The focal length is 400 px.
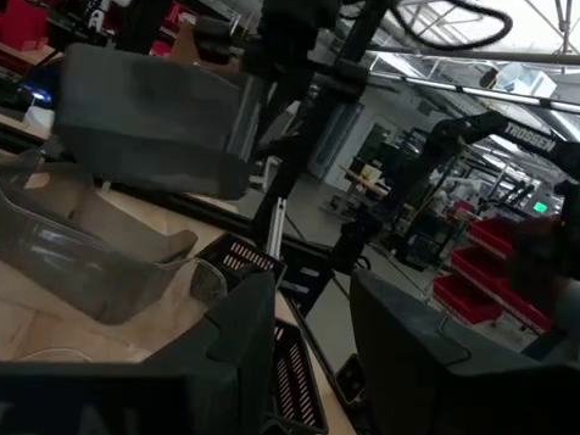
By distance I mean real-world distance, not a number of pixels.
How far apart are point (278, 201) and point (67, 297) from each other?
17.68 inches

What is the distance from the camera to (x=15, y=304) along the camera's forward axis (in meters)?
0.347

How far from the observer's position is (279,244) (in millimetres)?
749

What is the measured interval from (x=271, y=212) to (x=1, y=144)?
47.3 centimetres

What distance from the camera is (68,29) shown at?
2756 millimetres

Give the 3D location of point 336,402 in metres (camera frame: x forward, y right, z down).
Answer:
(0.467, 0.056, 0.221)

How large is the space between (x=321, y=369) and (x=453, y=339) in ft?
1.620

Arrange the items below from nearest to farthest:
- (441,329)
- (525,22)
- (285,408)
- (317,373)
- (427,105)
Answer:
(441,329) → (285,408) → (317,373) → (525,22) → (427,105)

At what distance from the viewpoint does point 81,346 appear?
0.344m

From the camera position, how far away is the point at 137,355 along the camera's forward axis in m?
0.373

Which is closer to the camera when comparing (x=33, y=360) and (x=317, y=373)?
(x=33, y=360)

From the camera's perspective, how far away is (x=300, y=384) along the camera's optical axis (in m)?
0.401

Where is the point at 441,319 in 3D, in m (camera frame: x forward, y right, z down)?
(0.074, 0.028, 0.019)

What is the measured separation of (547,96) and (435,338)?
5236mm

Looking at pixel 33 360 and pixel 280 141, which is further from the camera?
pixel 280 141

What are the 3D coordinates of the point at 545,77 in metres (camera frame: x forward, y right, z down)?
(4.357, 2.794, -1.535)

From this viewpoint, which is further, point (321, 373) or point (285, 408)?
point (321, 373)

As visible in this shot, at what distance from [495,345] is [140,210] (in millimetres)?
678

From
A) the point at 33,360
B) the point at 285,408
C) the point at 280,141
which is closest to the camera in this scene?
the point at 33,360

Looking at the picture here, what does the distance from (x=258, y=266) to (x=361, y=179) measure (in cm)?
424.2

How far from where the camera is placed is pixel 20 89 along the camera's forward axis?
9.075 ft

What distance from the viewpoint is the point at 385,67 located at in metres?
4.944

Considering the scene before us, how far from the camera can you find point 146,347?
0.391m
